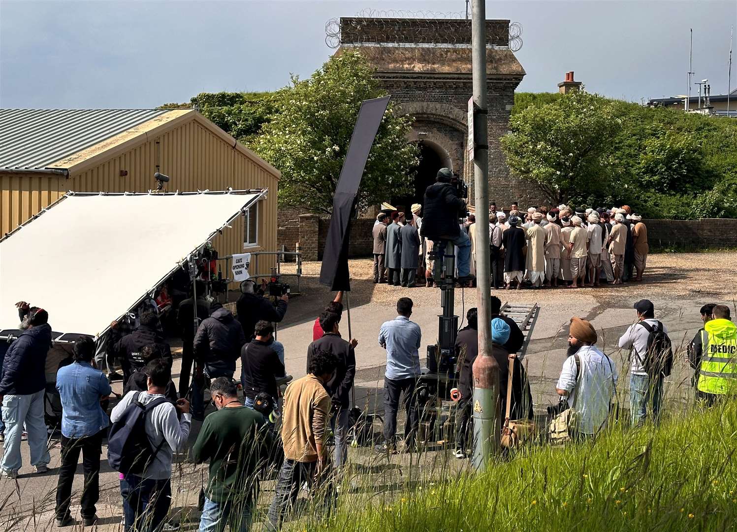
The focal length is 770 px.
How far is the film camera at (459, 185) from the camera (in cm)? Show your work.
Edges: (453, 171), (467, 198)
True size ~ 37.4 cm
Size in the image = sqrt((467 - 453)**2 + (198 - 171)**2) = 30 px
Depth = focal length * true size / size in the image = 770 * 37.4 / 30 = 959.9 cm
